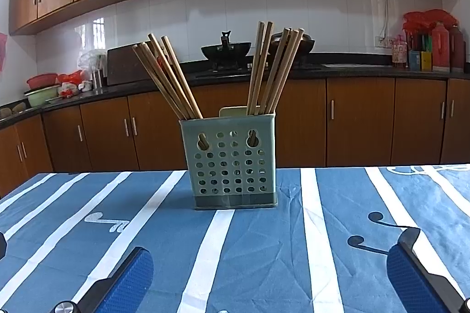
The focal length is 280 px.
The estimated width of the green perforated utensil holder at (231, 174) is 12.4 centimetres.
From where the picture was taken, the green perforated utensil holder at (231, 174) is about 39.6 centimetres away.
